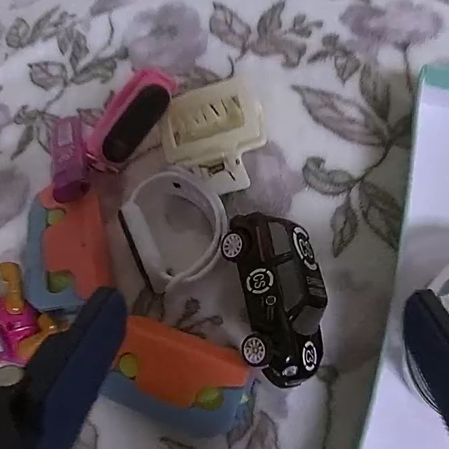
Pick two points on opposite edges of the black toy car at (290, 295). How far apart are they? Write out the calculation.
True size ≈ 3.2 cm
Opposite edges: (245, 304), (325, 289)
Size in pixels = sqrt((325 - 245)^2 + (304 - 289)^2) = 81 px
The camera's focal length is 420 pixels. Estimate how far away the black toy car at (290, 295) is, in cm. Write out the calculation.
Distance = focal length * true size / size in pixels = 420 * 3.2 / 81 = 16.6 cm
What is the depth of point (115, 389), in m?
0.153
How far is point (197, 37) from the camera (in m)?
0.269
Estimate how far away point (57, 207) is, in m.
0.196
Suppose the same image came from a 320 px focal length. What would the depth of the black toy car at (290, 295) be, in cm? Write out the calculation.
Distance = focal length * true size / size in pixels = 320 * 3.2 / 81 = 12.6 cm
